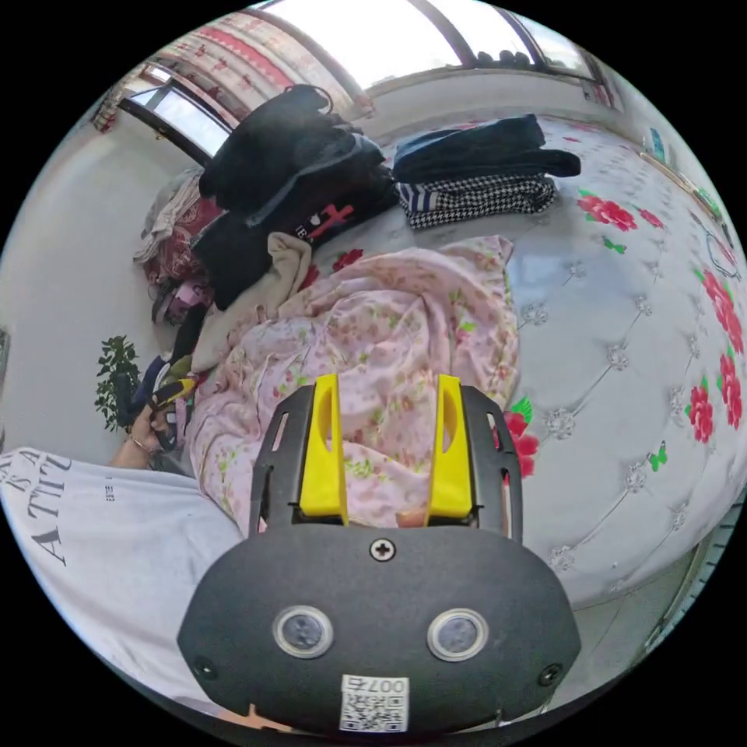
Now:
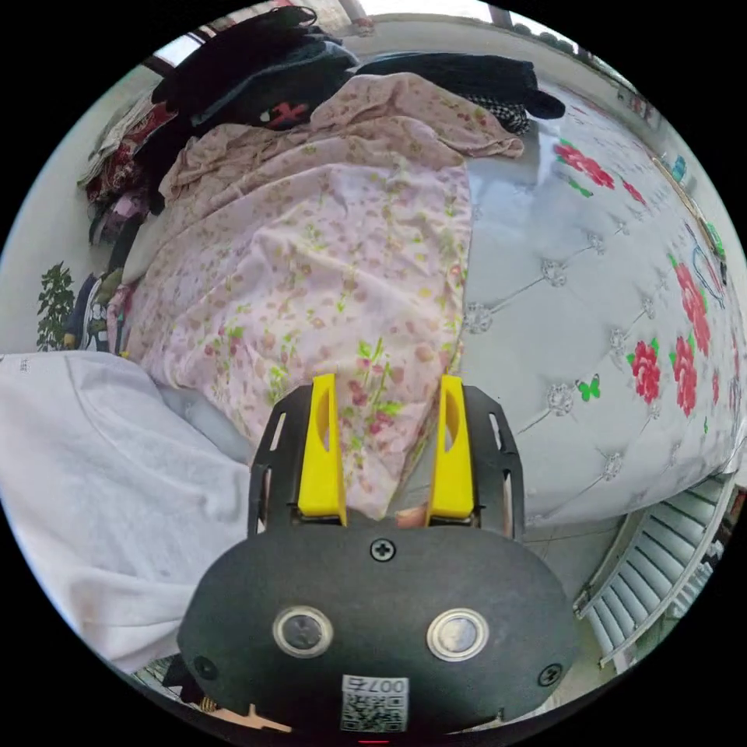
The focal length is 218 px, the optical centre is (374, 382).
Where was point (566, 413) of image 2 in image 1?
[641, 488]
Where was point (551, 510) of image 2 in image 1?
[630, 572]
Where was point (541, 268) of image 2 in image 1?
[607, 355]
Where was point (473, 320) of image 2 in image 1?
[559, 426]
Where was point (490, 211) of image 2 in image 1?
[552, 306]
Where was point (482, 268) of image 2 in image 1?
[558, 371]
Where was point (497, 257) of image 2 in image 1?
[568, 356]
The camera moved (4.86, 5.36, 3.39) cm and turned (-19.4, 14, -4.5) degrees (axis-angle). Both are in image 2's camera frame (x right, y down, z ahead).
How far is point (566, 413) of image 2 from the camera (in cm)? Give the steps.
In image 1: (641, 488)
Lens distortion: too large to triangulate
Depth by eye ≈ 18.1 cm
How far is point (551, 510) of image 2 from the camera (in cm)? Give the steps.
In image 1: (630, 572)
Lens distortion: too large to triangulate
Depth by eye ≈ 17.8 cm
